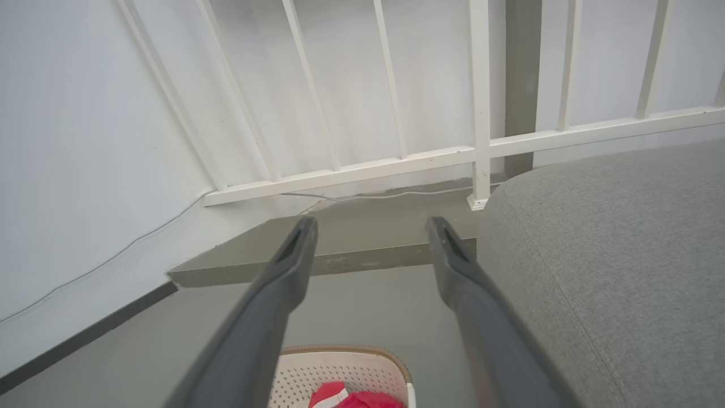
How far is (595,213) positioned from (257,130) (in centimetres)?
74.2

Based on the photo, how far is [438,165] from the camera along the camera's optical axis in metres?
0.739

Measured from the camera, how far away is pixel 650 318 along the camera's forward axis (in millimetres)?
192

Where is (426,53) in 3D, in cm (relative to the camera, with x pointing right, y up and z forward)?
(19.1, 45.4, 83.2)

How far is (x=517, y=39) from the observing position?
29.49 inches

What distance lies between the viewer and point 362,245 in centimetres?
76.8

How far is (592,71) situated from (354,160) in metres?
0.758

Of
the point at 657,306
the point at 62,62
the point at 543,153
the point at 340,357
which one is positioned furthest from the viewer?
the point at 543,153

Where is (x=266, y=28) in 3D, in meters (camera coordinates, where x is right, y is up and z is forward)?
(-0.295, 0.534, 0.831)

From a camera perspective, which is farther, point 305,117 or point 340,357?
point 305,117

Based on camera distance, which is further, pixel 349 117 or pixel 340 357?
pixel 349 117

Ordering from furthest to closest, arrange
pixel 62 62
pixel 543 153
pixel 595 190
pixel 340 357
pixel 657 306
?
1. pixel 543 153
2. pixel 62 62
3. pixel 340 357
4. pixel 595 190
5. pixel 657 306

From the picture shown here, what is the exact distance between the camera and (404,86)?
88.7 centimetres

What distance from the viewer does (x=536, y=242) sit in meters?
0.308

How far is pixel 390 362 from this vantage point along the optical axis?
413 millimetres

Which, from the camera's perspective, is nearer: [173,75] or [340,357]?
[340,357]

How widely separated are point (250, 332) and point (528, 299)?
0.304 metres

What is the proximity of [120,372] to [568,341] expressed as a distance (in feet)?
3.134

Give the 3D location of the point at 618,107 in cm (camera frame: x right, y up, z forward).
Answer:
(74.0, 27.7, 77.3)

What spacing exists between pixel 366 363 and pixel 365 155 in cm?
72.2

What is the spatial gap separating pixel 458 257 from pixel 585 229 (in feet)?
0.906

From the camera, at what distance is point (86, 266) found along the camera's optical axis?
0.742 metres

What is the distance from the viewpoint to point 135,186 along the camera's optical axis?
2.495 feet
